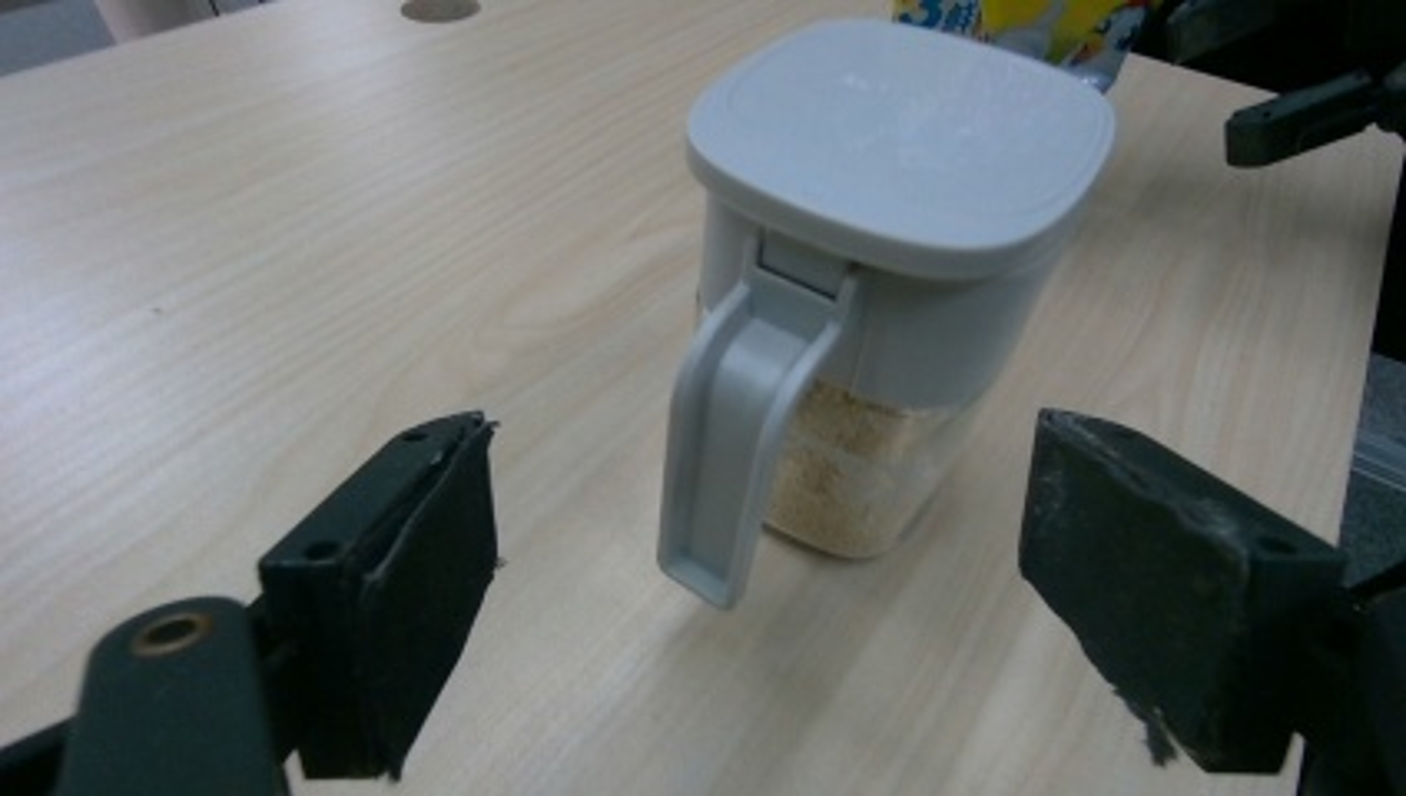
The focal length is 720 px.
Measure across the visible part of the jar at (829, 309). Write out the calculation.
Physical size ≈ 6.8 cm
Edges: (703, 251), (989, 383)
Apparent size = √((989 − 703)² + (383 − 251)²) = 315 px
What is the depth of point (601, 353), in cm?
25.6
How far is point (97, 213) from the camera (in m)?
0.291
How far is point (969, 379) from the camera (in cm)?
15.1
